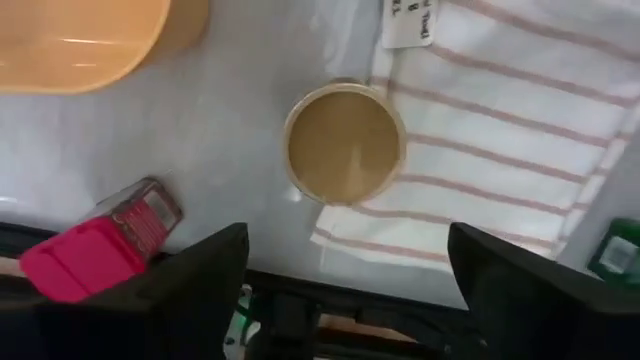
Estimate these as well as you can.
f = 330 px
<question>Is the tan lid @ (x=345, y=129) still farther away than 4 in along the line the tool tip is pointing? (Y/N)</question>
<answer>N</answer>
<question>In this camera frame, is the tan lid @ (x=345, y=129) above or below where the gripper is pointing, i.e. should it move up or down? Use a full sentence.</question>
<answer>To be aimed dead at the tan lid @ (x=345, y=129), I should move in my camera view up.</answer>
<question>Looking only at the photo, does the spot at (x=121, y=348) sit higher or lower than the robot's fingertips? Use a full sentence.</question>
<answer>In the photo, the spot at (x=121, y=348) appears lower than the robot's fingertips.</answer>
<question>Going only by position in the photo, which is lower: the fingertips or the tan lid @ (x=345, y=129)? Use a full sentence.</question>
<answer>In the photo, the fingertips appear lower than the tan lid @ (x=345, y=129).</answer>
